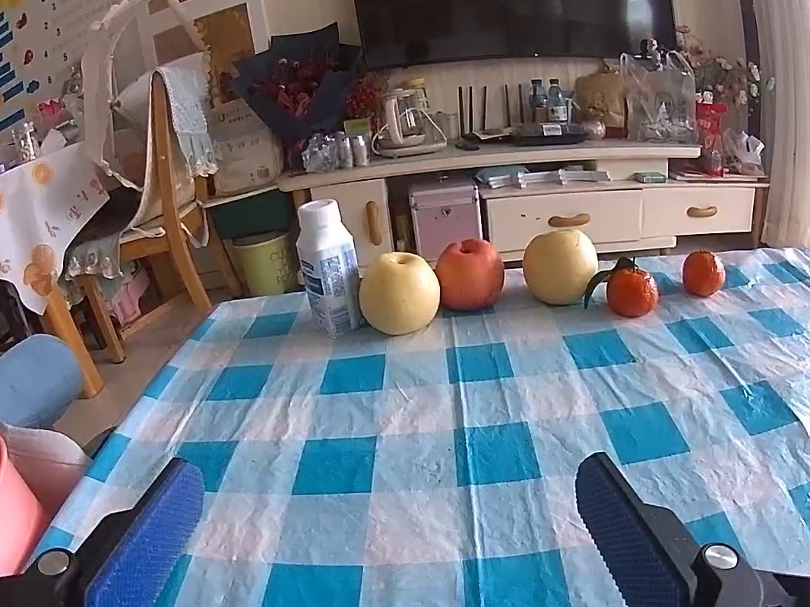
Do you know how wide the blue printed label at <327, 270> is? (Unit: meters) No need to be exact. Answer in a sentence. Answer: The true width of the blue printed label at <327, 270> is 0.05 meters.
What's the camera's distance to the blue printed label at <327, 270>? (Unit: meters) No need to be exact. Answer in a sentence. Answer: The blue printed label at <327, 270> is at a depth of 0.44 meters.
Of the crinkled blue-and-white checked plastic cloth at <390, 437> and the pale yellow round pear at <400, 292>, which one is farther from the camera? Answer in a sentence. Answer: Between the crinkled blue-and-white checked plastic cloth at <390, 437> and the pale yellow round pear at <400, 292>, the one that lies farther from the camera is the pale yellow round pear.
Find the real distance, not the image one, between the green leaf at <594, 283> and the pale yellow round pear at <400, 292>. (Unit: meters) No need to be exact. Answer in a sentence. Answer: The green leaf at <594, 283> and the pale yellow round pear at <400, 292> sit about 0.20 meters from each other.
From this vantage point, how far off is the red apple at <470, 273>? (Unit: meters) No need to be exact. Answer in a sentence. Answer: The distance between the lens and the red apple at <470, 273> is 0.46 meters.
